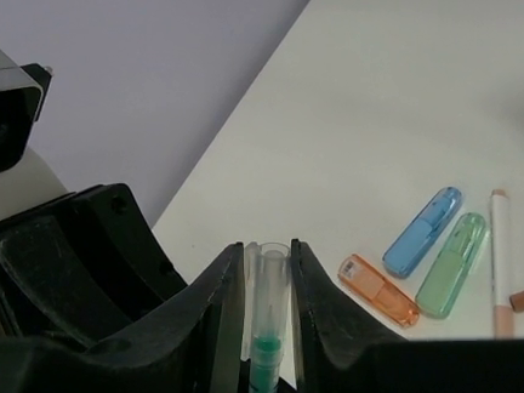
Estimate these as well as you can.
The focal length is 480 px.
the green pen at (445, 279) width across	2.4 cm
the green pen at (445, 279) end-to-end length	8.5 cm
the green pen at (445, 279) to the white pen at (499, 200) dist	7.3 cm
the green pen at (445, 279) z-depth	35.8 cm
